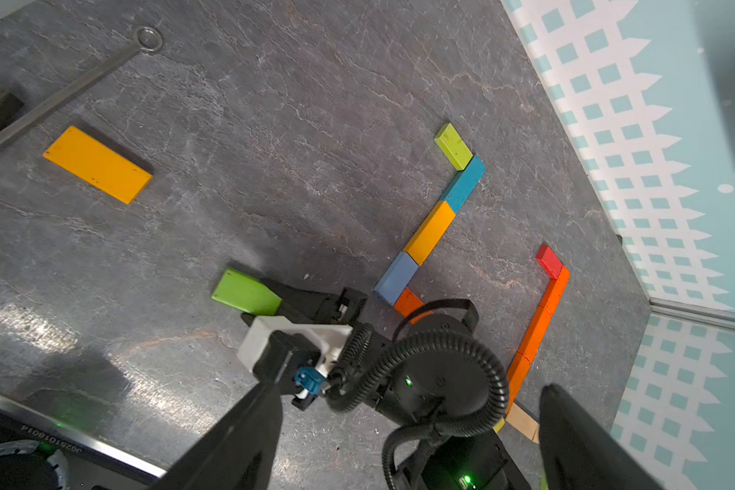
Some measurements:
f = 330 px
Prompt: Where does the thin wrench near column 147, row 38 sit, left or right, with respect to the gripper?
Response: left

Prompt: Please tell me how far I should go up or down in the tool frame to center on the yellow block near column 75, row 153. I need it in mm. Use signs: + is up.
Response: +14

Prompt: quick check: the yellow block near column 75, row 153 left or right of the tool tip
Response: left

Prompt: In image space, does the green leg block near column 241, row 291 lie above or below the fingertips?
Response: Above

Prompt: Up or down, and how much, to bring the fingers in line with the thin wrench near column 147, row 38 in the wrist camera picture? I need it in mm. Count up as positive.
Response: +89

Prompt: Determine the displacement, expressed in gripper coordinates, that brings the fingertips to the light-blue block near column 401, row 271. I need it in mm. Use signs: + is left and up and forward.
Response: +7, -162, +286

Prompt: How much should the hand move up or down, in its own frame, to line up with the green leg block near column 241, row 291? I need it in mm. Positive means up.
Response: -116

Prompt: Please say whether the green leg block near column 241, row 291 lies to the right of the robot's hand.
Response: No

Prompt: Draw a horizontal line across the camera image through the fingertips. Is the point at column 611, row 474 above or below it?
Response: Below

